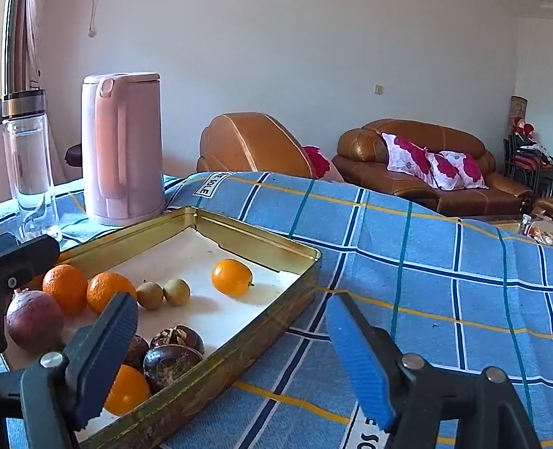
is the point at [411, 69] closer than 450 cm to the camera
yes

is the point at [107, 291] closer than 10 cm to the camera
no

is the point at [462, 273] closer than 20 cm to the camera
no

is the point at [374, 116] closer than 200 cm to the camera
no

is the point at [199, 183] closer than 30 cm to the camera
no

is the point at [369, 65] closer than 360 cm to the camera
yes

